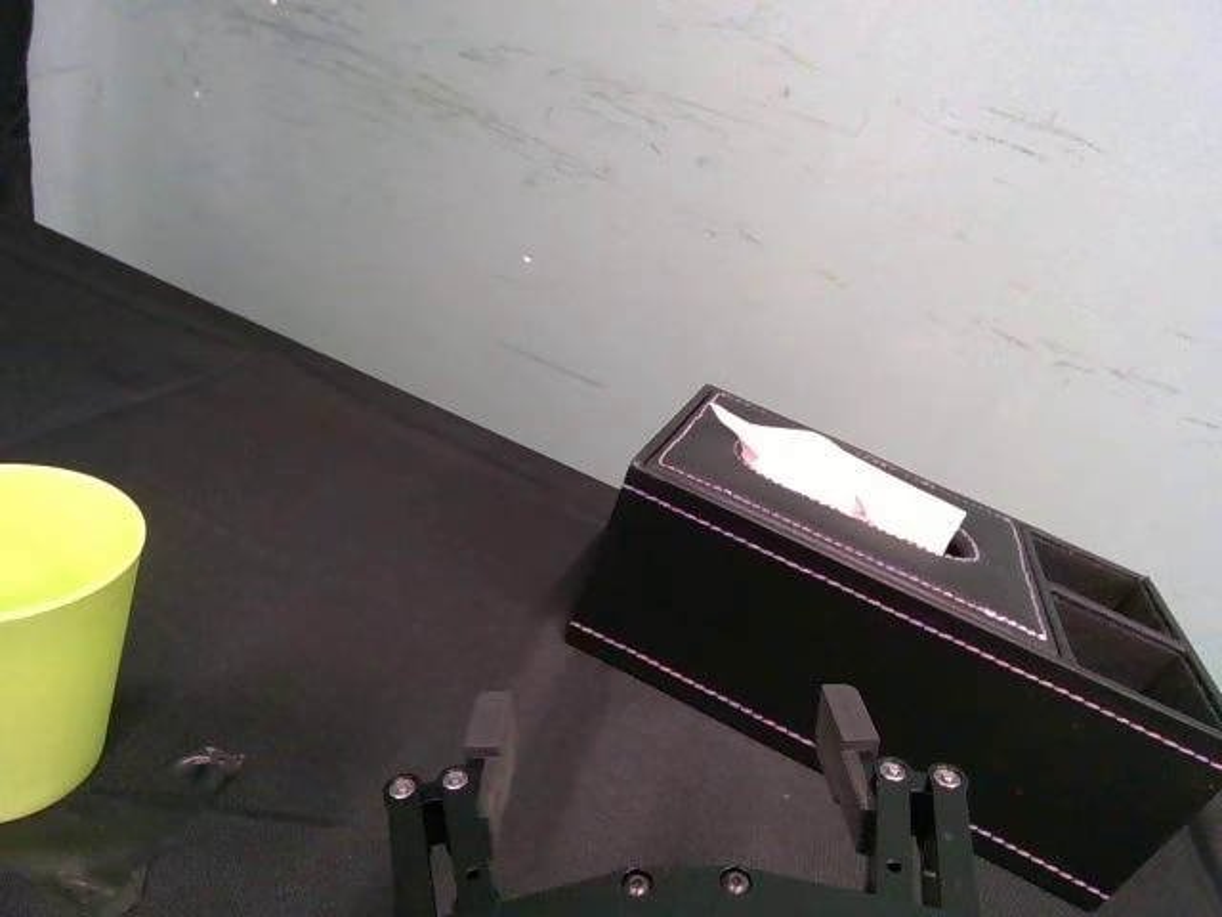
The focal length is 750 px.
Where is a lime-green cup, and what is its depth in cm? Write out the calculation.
Position in the image: (69, 526)
Edge pixels: (72, 472), (72, 789)
Apparent span = 789 − 472 = 317 px
Physical span ≈ 9.1 cm
Distance from the camera = focal length × physical span / apparent span = 750 × 9.1 / 317 = 21.5 cm
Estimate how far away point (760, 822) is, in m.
0.284
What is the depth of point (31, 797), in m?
0.203
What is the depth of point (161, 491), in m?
0.338
